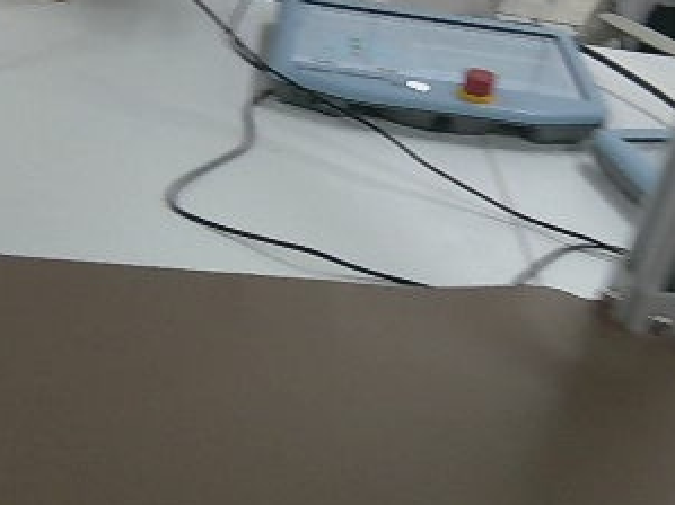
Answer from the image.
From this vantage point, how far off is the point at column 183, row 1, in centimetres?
104.2
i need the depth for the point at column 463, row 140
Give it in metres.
0.861
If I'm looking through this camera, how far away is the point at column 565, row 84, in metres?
0.928
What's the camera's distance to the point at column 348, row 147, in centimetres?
81.9
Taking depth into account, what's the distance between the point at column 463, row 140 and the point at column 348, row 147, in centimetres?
10.5
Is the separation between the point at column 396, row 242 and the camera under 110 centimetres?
yep
